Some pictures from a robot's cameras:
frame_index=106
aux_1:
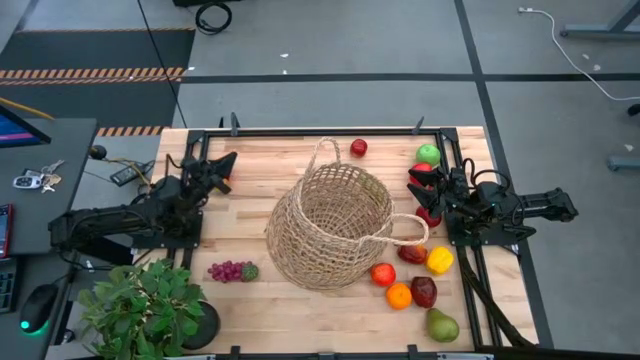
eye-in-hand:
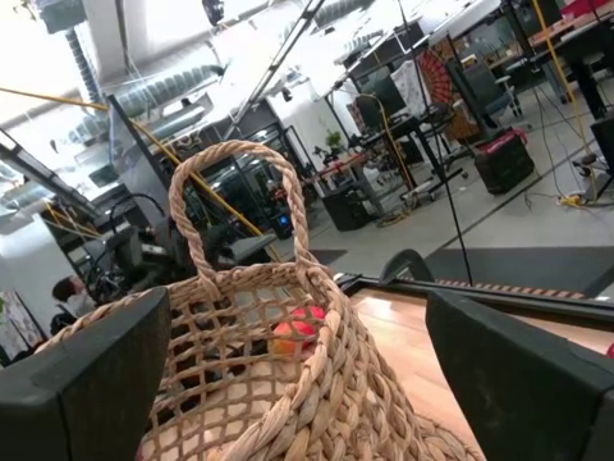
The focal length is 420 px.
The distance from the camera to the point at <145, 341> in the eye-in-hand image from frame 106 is 0.3 feet.
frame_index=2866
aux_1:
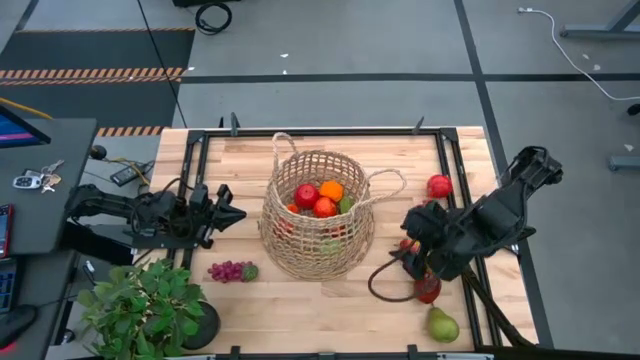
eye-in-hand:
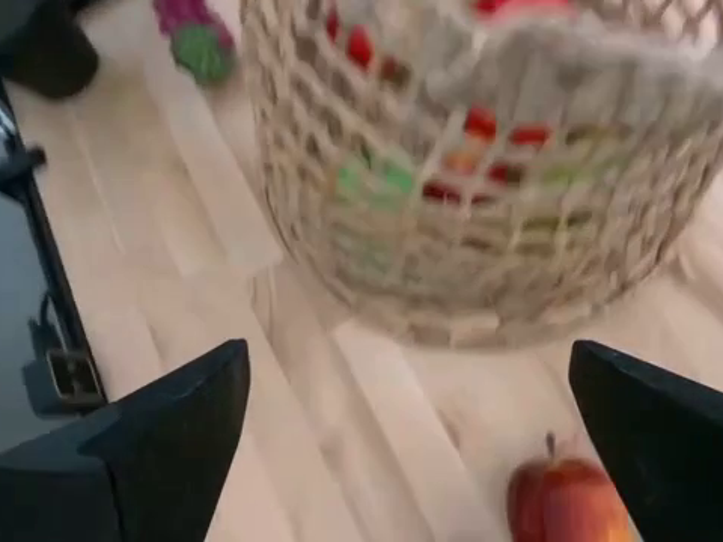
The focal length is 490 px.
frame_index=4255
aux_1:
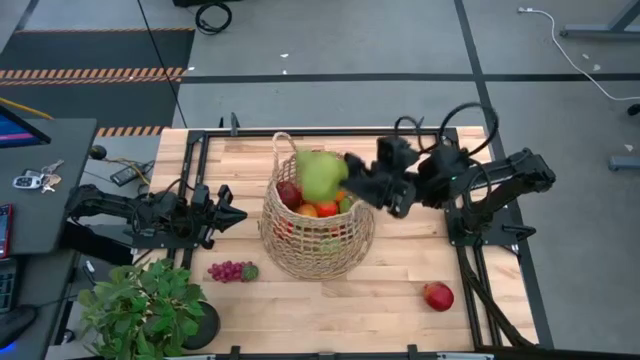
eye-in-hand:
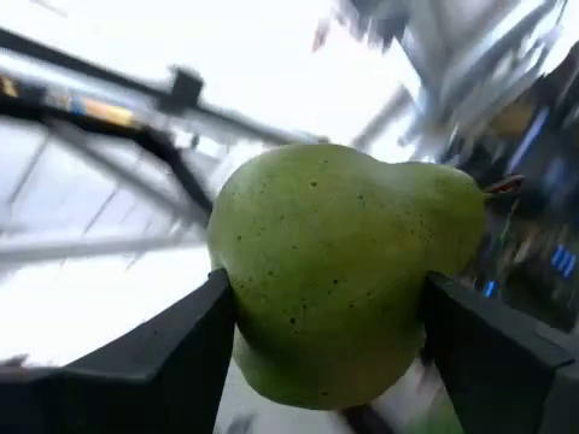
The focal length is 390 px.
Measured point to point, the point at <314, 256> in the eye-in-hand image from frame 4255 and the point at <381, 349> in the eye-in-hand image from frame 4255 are 0.1 feet apart.
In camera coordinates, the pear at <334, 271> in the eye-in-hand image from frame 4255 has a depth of 0.3 feet.
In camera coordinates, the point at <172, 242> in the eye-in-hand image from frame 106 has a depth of 2.0 feet.
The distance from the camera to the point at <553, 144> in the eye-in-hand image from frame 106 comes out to 13.8 feet.
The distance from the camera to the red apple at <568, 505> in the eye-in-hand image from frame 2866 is 0.9 feet.
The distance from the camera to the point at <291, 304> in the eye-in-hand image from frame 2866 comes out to 1.4 feet.
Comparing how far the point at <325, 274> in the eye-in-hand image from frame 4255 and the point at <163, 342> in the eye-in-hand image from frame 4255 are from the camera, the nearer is the point at <163, 342> in the eye-in-hand image from frame 4255.
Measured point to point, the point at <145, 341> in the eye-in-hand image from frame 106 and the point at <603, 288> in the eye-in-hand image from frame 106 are 7.5 feet apart.
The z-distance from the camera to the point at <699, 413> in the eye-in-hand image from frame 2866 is 0.2 feet.
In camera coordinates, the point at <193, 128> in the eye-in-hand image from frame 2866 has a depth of 1.6 feet.
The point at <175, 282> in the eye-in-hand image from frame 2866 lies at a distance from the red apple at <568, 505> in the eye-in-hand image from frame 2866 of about 1.2 feet.
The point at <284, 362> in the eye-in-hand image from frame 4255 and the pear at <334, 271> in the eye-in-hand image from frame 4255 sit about 0.1 feet from each other.
